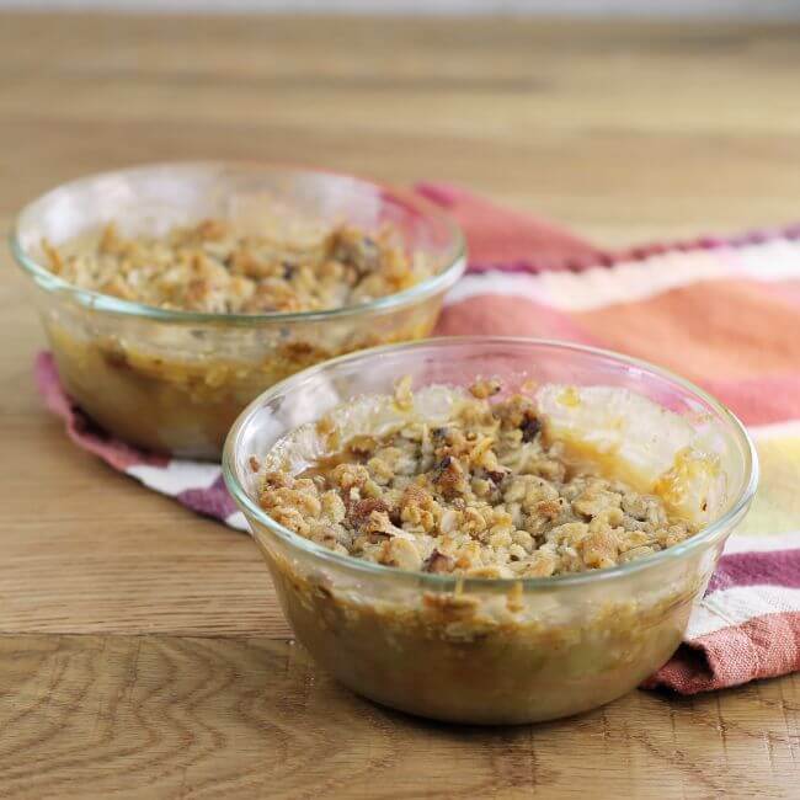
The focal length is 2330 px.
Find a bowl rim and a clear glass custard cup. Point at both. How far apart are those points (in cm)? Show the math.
Bowl rim: at (499, 584), depth ≈ 42.5 cm
Clear glass custard cup: at (489, 614), depth ≈ 43.0 cm
Offset across the image ≈ 0.6 cm
Depth offset = 43.0 − 42.5 = 0.5 cm
Distance = √(offset across the image² + depth offset²) = √(0.6² + 0.5²) = 0.8 cm
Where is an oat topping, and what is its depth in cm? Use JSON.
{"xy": [470, 497], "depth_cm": 48.5}
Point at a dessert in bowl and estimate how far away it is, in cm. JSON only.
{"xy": [489, 518], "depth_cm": 47.3}
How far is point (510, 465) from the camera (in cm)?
50.3
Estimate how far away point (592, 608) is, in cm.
43.5
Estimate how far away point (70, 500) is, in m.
0.549
